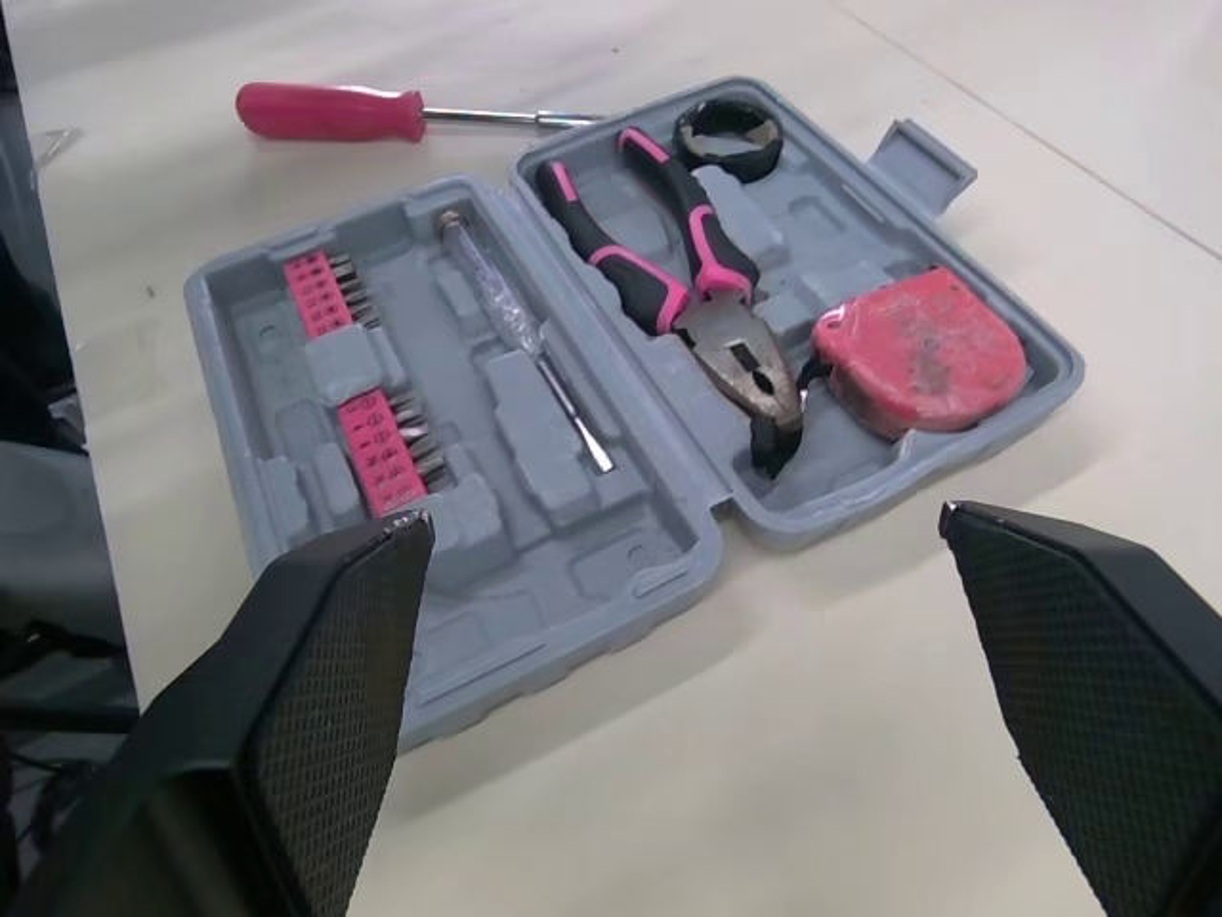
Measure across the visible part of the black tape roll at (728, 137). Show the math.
Real span ≈ 4.5 cm
Endpoints: (676, 123), (779, 151)
Span in pixels = √((779 − 676)² + (151 − 123)²) = 107 px
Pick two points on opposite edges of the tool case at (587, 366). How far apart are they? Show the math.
Real span ≈ 26.6 cm
Endpoints: (246, 541), (972, 170)
Span in pixels = √((972 − 246)² + (541 − 170)²) = 815 px
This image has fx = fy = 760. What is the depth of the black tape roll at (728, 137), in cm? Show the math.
Depth = focal length × real span / span in pixels = 760 × 4.5 / 107 = 32.0 cm
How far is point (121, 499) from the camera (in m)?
0.250
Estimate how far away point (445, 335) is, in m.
0.266
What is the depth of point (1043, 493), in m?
0.234
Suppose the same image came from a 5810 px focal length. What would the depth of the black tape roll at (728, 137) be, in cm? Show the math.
Depth = focal length × real span / span in pixels = 5810 × 4.5 / 107 = 244.3 cm
